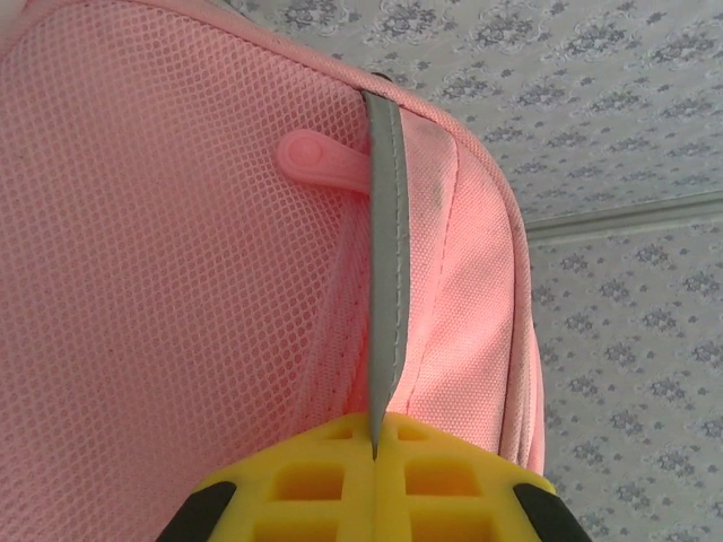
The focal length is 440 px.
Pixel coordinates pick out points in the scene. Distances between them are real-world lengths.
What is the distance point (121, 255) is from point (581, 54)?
1.510ft

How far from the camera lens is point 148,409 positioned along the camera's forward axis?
11.1 centimetres

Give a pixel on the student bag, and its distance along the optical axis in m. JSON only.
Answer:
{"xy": [170, 282], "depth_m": 0.116}

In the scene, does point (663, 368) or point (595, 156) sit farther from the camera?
point (663, 368)

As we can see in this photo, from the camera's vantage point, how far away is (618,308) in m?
0.799

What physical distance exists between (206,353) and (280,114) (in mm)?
70

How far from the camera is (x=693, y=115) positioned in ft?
1.694

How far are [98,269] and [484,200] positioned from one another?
0.371ft

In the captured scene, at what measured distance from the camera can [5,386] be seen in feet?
0.349

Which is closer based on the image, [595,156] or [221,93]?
[221,93]

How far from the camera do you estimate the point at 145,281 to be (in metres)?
0.116

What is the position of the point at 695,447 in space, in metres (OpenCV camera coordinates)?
(0.523, 0.281, 0.698)

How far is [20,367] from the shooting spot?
108 mm

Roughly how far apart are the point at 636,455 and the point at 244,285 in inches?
33.41

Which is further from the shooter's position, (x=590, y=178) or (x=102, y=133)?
(x=590, y=178)

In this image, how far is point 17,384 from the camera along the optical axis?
0.107 meters

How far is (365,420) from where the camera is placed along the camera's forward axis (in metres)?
0.085

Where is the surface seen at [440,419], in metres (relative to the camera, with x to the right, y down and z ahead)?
(0.021, 0.043, 0.129)
